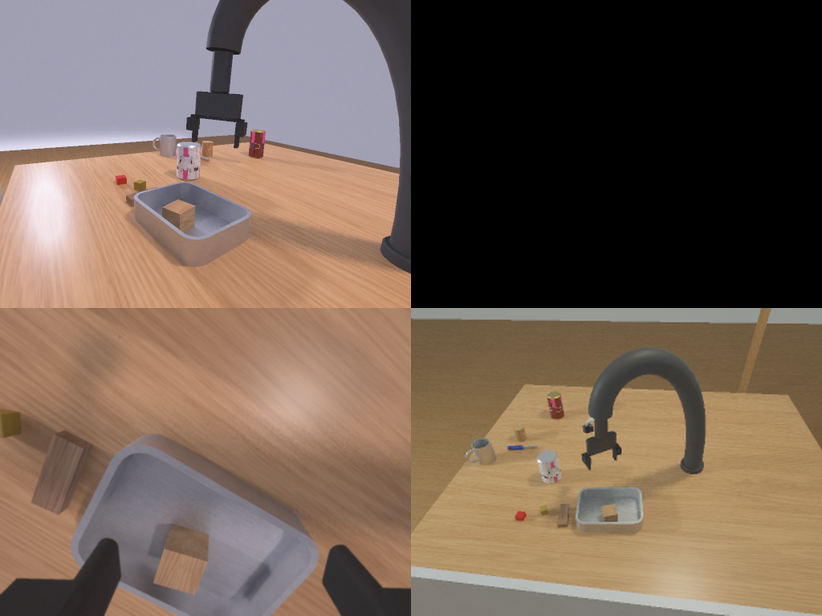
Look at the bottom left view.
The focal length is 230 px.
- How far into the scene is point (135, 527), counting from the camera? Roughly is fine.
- 27 centimeters
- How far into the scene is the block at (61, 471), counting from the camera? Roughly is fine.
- 24 centimeters
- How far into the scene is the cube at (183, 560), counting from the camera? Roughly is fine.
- 23 centimeters
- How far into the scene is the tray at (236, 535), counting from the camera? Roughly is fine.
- 27 centimeters
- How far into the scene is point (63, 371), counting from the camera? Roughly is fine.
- 22 centimeters
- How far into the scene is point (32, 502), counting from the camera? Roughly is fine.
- 25 centimeters
